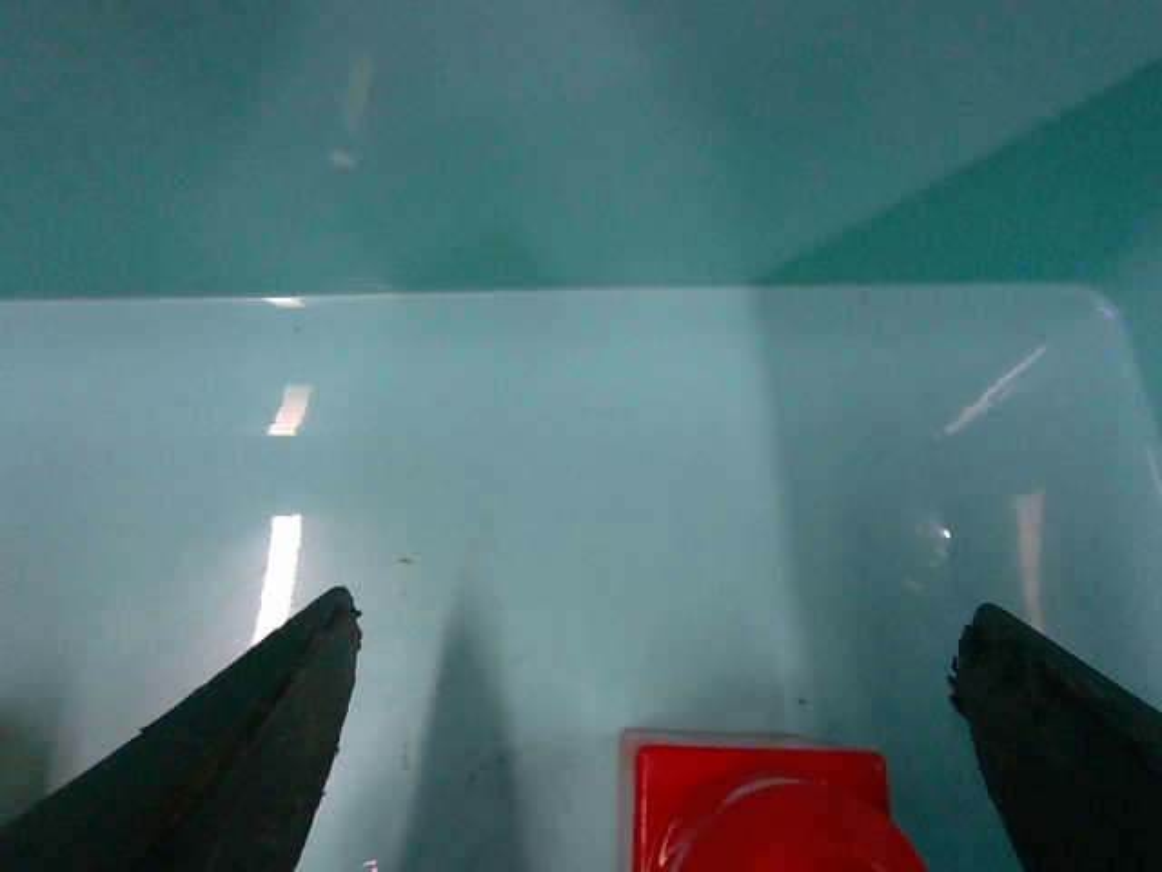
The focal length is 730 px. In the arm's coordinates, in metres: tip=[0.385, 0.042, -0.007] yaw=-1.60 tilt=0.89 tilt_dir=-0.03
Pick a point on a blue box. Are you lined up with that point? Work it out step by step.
Blue box: pixel (547, 456)
Spot straight below the gripper: (642, 639)
Offset right in the picture ≈ -0.017 m
Offset up in the picture ≈ 0.033 m
Picture right, in the arm's axes = (cos(yaw), sin(yaw)) = (cos(-1.60), sin(-1.60)) = (-0.029, -1.000)
Picture up, in the arm's axes = (-sin(yaw), cos(yaw)) = (1.000, -0.029)
Move = offset right · picture right + offset up · picture up = -0.017 · (-0.029, -1.000) + 0.033 · (1.000, -0.029) = (0.033, 0.016) m
Target = tip + move = (0.385, 0.042) + (0.033, 0.016) = (0.418, 0.058) m
Length of the move = √(0.033² + 0.016²) = 0.037 m
Lined up (within 0.02 m)? 0.037 ≥ 0.02, so no
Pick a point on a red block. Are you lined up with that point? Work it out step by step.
Red block: pixel (763, 811)
Spot straight below the gripper: (642, 639)
Offset right in the picture ≈ 0.009 m
Offset up in the picture ≈ -0.023 m
Picture right, in the arm's axes = (cos(yaw), sin(yaw)) = (cos(-1.60), sin(-1.60)) = (-0.029, -1.000)
Picture up, in the arm's axes = (-sin(yaw), cos(yaw)) = (1.000, -0.029)
Move = offset right · picture right + offset up · picture up = 0.009 · (-0.029, -1.000) + (-0.023) · (1.000, -0.029) = (-0.023, -0.008) m
Target = tip + move = (0.385, 0.042) + (-0.023, -0.008) = (0.362, 0.034) m
Length of the move = √((-0.023)² + (-0.008)²) = 0.024 m
Lined up (within 0.02 m)? 0.024 ≥ 0.02, so no
